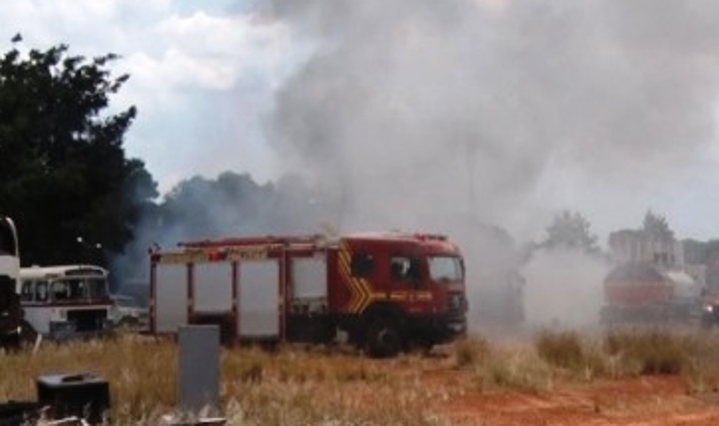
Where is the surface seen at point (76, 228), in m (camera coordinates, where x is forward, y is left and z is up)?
(42.19, 8.64, -0.53)

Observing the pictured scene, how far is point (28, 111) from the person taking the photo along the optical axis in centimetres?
4153

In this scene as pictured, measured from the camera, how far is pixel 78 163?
42.1m

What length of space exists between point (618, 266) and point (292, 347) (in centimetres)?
1673

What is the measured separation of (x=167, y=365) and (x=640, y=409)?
20.0ft

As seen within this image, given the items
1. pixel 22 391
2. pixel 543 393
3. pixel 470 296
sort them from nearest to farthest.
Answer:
pixel 22 391
pixel 543 393
pixel 470 296

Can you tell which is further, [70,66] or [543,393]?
[70,66]

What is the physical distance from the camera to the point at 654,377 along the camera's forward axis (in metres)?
20.2

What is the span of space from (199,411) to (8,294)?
16.0m

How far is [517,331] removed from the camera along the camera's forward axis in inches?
1345

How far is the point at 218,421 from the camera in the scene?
32.3 ft

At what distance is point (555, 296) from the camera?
41.6 m

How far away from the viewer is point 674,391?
1830cm

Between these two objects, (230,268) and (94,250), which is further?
(94,250)

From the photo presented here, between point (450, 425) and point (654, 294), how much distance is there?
30.7 meters

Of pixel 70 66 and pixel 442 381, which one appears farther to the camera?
pixel 70 66

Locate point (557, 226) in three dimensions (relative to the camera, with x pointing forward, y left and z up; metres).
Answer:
(46.32, -6.94, -0.47)

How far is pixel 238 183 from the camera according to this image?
53.4m

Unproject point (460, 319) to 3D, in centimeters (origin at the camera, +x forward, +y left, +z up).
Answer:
(2862, -218, -231)

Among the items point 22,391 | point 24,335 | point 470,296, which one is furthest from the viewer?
point 470,296

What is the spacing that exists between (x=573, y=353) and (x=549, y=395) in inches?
118

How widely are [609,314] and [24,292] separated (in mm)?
16398

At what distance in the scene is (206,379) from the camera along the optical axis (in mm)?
11723
